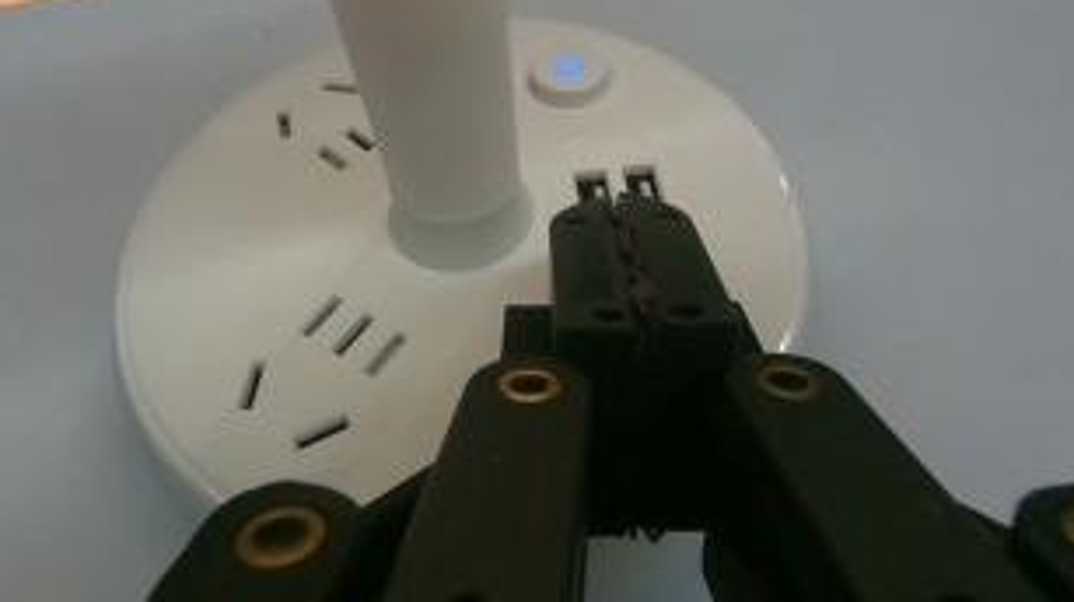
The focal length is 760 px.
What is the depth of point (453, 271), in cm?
12.1
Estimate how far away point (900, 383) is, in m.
0.139
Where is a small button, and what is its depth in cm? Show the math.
Position in the image: (571, 71)
Edge pixels: (530, 77), (610, 77)
Apparent span = 610 - 530 = 80 px
Actual span: about 1.5 cm
Distance = focal length * actual span / apparent span = 760 * 1.5 / 80 = 14.2 cm
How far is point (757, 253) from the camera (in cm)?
12.1
